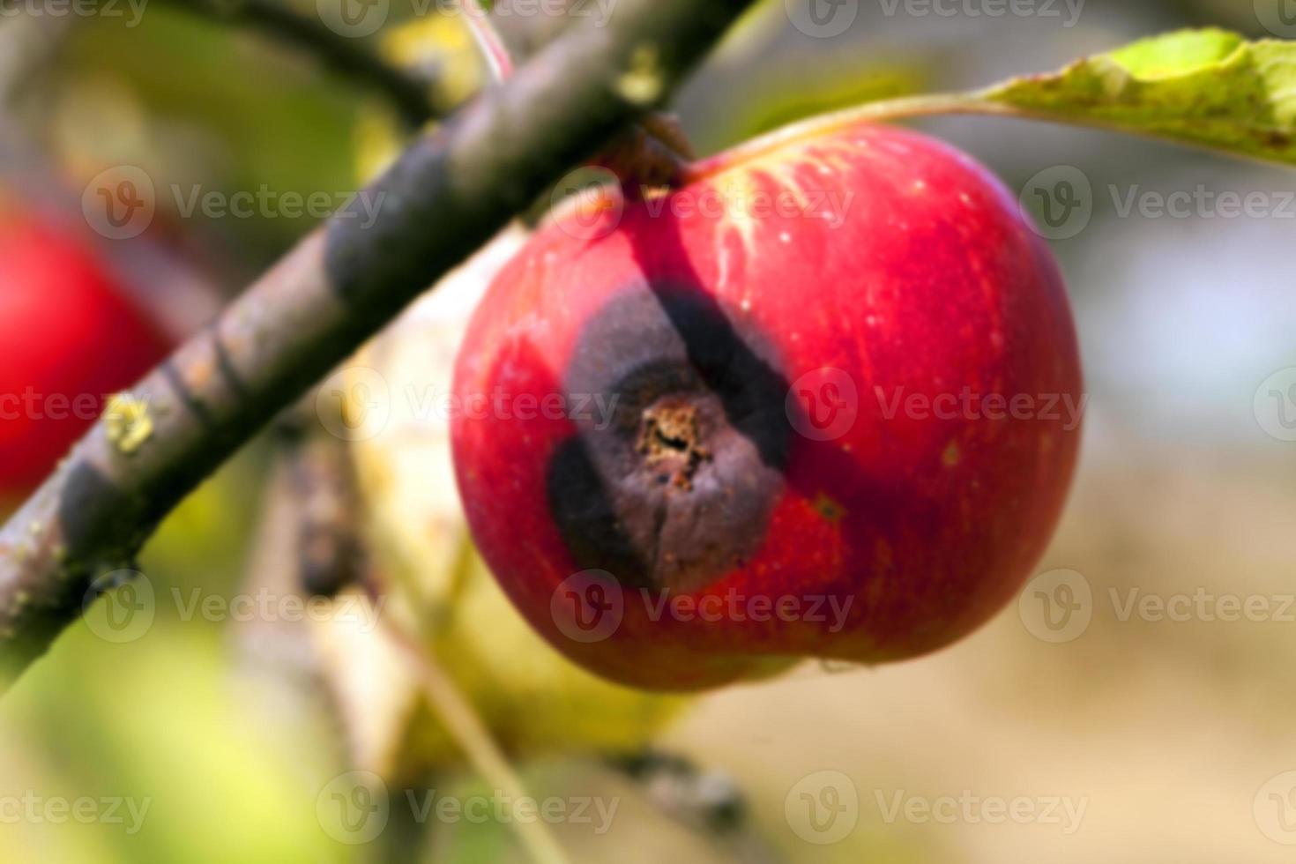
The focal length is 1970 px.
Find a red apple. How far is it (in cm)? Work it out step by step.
Position in the image: (772, 411)
Edge pixels: (472, 515), (1068, 307)
Span in pixels = √((1068 − 472)² + (515 − 307)²) = 631 px
Real span ≈ 7.0 cm
Depth = focal length × real span / span in pixels = 1970 × 7.0 / 631 = 21.9 cm
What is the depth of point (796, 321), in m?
0.213
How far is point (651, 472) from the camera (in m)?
0.219
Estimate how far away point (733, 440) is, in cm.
21.7
